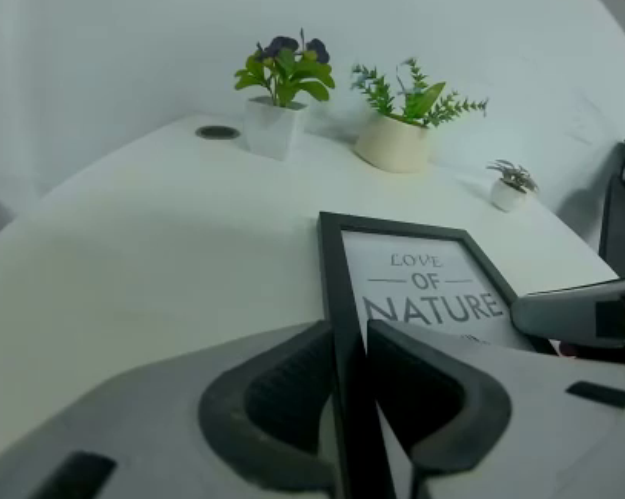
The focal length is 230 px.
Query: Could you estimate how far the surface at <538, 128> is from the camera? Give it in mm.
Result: 346
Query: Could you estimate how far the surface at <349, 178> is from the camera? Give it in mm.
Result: 281
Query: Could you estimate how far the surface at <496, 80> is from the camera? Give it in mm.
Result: 298
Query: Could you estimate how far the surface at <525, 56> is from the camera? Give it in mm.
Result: 245
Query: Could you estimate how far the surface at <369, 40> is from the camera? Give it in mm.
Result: 290
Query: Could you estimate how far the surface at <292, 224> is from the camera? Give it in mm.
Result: 193
